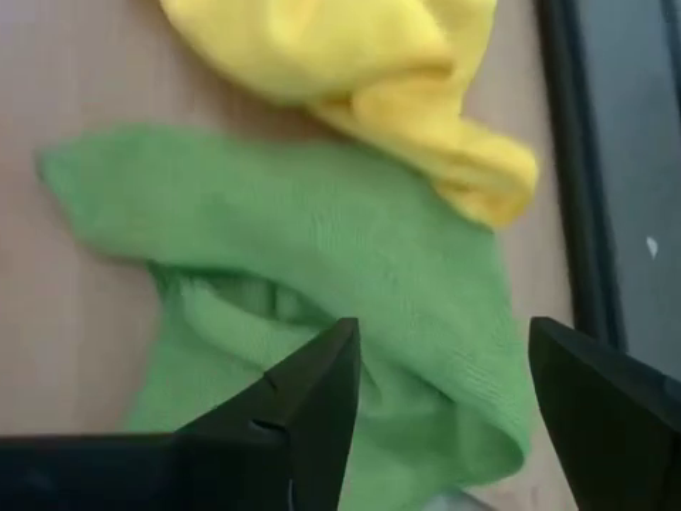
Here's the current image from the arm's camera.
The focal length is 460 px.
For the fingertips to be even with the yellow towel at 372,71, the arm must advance ten centimetres.
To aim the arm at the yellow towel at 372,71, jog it two centimetres left and six centimetres up.
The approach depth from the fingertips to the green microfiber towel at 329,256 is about eight centimetres.
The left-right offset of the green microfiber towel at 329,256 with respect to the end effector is four centimetres left.
